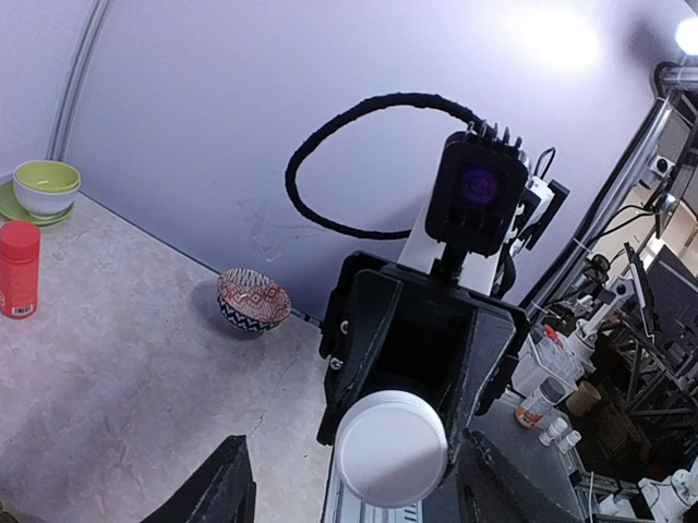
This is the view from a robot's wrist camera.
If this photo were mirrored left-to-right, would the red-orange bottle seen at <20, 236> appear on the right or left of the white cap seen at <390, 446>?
Right
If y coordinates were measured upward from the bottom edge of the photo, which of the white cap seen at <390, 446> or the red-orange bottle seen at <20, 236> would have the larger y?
The red-orange bottle
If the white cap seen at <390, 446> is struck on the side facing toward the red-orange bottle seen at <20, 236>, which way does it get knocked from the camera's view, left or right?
Right
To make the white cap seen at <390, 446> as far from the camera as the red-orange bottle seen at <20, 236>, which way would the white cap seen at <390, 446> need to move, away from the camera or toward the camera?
Away from the camera
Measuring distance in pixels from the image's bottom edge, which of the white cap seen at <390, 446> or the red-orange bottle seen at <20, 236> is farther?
The red-orange bottle
